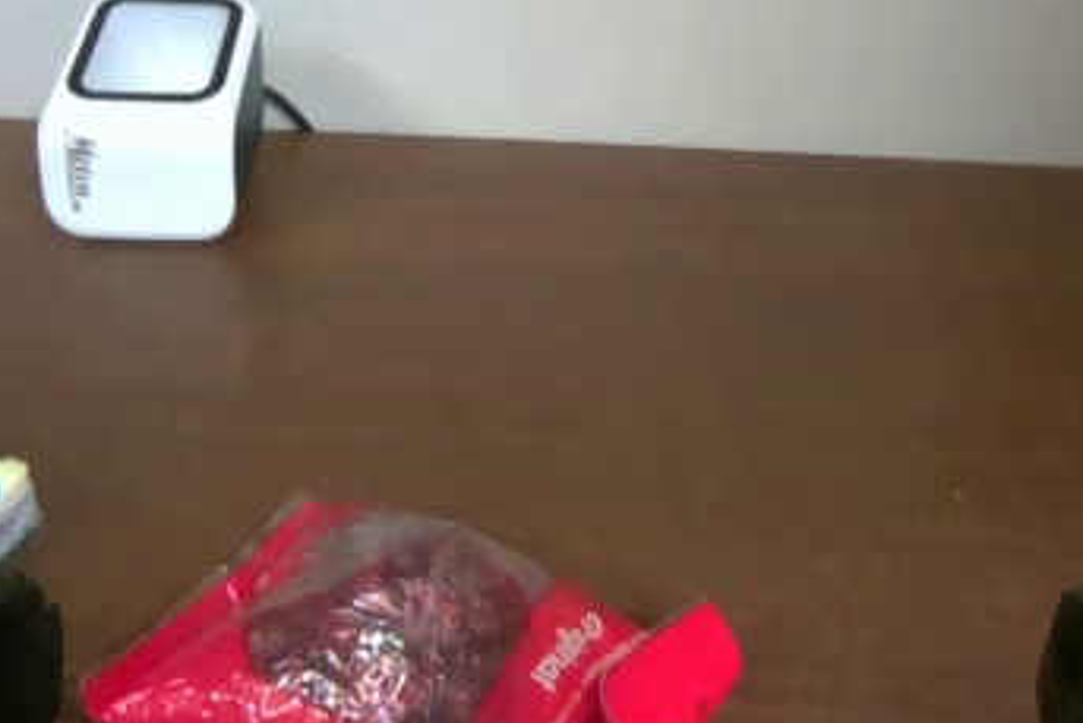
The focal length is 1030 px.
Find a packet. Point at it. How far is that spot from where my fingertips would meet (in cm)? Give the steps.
Where the fingertips would meet: pixel (544, 634), depth ≈ 9.5 cm
Packet: pixel (383, 686), depth ≈ 24.7 cm
Ahead = object depth − fingertip depth = 24.7 − 9.5 = 15.2 cm
Right of the fingertips ≈ -3.9 cm
Down from the fingertips ≈ 6.9 cm
Straight-line distance = √(ahead² + right² + down²) = √(15.2² + (-3.9)² + 6.9²) = 17.1 cm
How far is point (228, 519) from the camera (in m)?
0.338
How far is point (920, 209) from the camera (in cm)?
58.1
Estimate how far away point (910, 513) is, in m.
0.361
